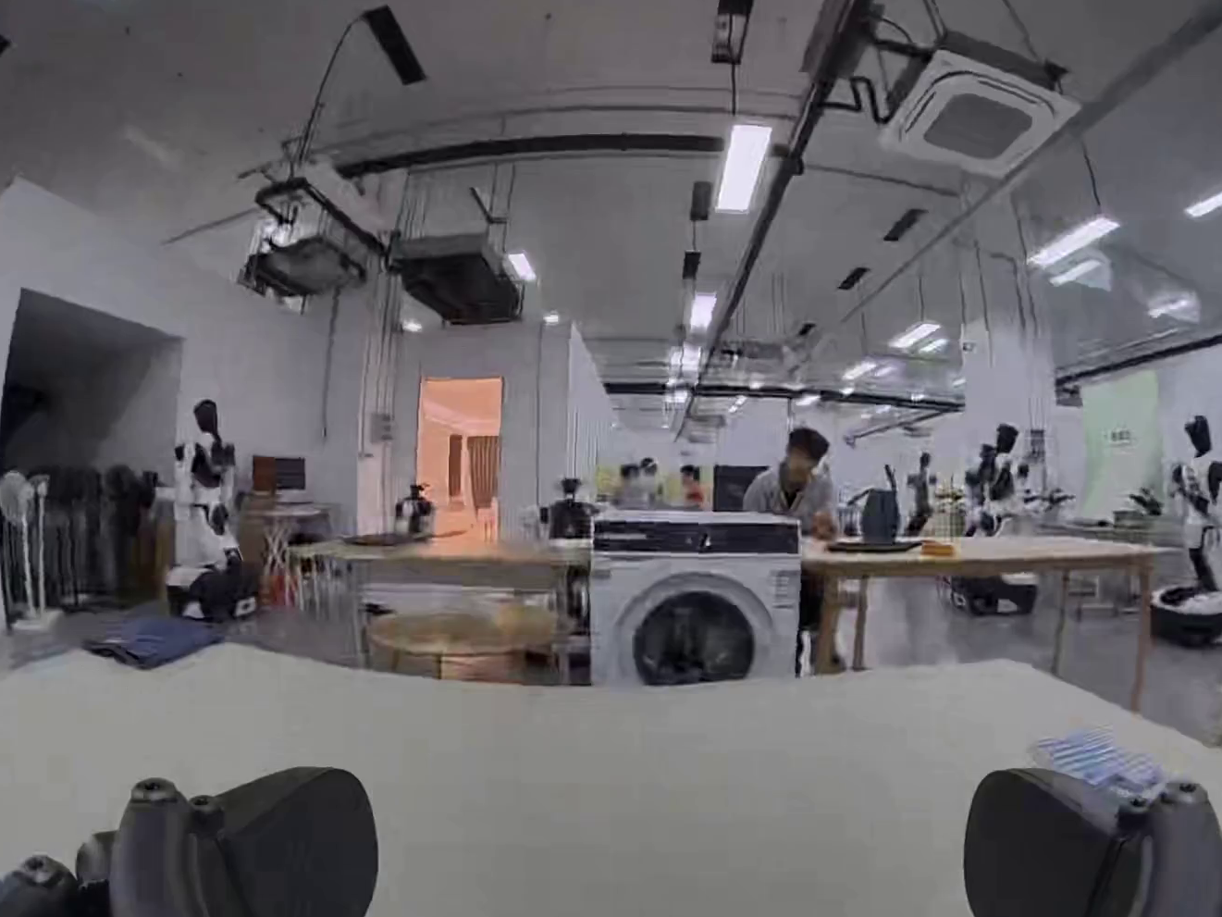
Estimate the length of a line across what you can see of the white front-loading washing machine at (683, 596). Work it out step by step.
Real size ≈ 57.8 cm
Edge pixels: (590, 595), (798, 599)
Size in pixels = √((798 - 590)² + (599 - 595)²) = 208 px
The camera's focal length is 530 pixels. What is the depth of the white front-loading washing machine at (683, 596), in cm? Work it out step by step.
Depth = focal length · real size / size in pixels = 530 · 57.8 / 208 = 147.3 cm
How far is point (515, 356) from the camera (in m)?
6.154
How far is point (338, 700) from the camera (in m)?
0.720
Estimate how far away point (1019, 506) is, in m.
3.630
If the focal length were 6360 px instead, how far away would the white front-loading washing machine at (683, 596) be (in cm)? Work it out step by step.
Depth = focal length · real size / size in pixels = 6360 · 57.8 / 208 = 1767.3 cm
